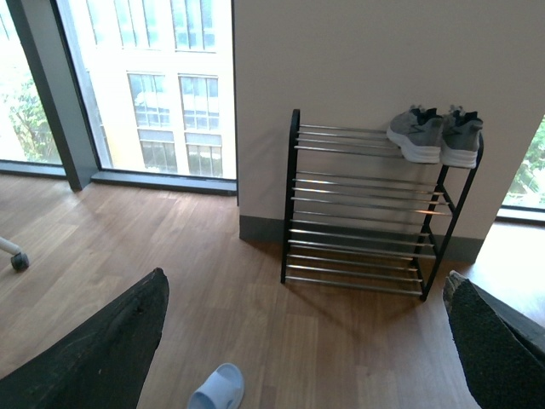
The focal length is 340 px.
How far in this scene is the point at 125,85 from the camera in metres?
1.532

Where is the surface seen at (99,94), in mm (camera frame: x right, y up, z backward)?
(-806, 535, -1572)

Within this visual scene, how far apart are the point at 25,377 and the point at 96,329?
0.56 inches

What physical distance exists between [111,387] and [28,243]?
1559mm

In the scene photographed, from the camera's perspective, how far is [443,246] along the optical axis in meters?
1.016

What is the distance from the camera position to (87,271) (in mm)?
1181

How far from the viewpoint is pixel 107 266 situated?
1.204 meters

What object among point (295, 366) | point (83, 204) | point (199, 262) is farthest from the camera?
point (83, 204)

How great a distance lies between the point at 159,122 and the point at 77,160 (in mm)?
427

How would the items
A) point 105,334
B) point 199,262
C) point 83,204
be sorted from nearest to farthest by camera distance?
point 105,334, point 199,262, point 83,204

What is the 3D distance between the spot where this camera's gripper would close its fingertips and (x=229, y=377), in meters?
0.793

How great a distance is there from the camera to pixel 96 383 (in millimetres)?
68

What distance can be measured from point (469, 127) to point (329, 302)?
2.004 feet

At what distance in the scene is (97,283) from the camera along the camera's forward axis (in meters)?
1.131

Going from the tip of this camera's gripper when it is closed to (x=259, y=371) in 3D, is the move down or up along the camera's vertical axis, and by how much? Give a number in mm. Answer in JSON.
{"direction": "down", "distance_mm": 392}

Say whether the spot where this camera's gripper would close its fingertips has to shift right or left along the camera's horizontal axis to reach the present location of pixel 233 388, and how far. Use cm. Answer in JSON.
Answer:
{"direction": "left", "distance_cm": 9.6}

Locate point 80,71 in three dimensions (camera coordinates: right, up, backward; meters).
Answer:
(-0.849, 0.610, -1.491)

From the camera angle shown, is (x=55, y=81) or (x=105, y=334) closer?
(x=105, y=334)

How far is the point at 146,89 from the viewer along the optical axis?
5.008 feet

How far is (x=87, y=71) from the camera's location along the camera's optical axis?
59.92 inches

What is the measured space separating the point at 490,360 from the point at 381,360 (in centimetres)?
90.7

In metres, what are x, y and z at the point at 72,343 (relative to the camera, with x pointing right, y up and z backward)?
(-0.041, -0.028, -0.069)

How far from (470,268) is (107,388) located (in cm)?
129.8

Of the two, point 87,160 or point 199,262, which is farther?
point 87,160

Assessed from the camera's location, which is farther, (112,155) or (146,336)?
(112,155)

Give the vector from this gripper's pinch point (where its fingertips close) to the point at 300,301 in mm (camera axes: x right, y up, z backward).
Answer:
(78, -263, -944)

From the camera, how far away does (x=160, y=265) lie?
119.4cm
